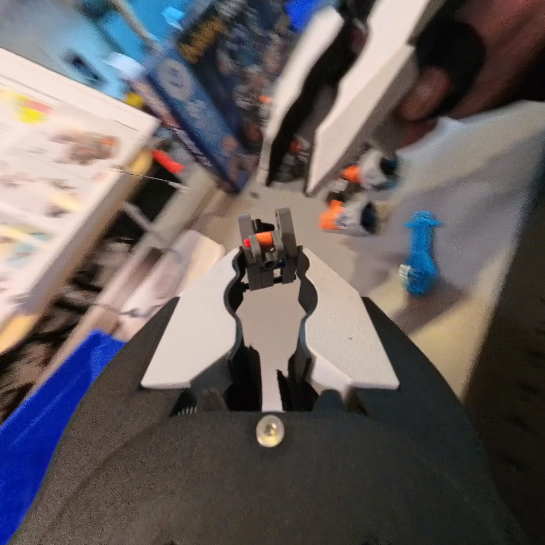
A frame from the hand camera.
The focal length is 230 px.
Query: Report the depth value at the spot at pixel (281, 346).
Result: about 0.257m
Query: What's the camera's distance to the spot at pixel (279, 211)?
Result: about 0.135m
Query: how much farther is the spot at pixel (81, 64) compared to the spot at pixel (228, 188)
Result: about 4.360m
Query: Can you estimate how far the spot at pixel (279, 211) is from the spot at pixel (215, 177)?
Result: about 0.371m
